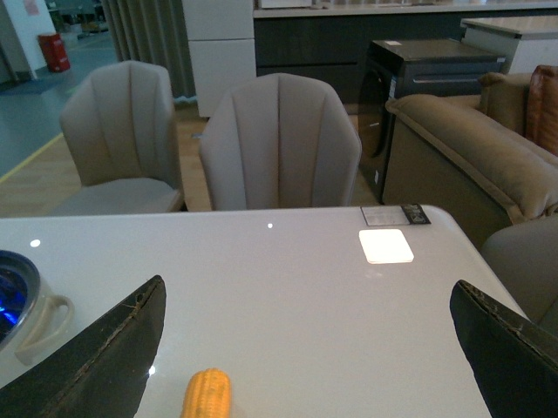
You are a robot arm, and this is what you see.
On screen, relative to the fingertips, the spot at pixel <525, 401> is lower.
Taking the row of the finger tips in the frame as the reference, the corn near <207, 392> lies below it.
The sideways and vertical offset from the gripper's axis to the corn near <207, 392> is 0.083 m left and 0.275 m down.
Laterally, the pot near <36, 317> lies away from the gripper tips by 0.269 m left.
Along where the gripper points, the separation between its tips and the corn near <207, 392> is 0.143 m.
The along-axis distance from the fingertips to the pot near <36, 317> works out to 0.186 m.
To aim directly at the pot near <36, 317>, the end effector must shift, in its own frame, down.
